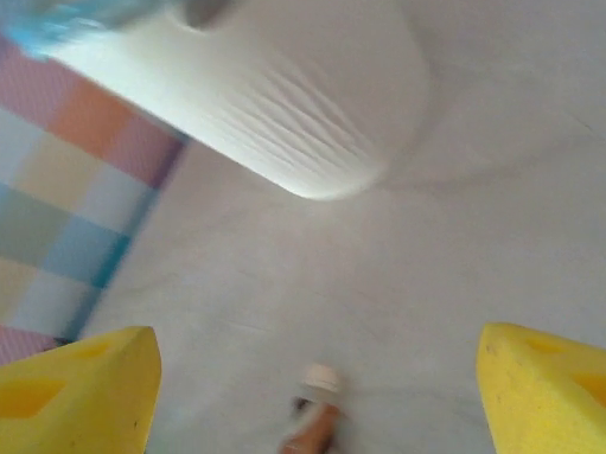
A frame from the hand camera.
which way from the gripper is the bin at x=326, y=89 in the image, left or right?
right
To head to the bin at x=326, y=89, should the brown bottle at x=312, y=426 move down or up in the image?
up
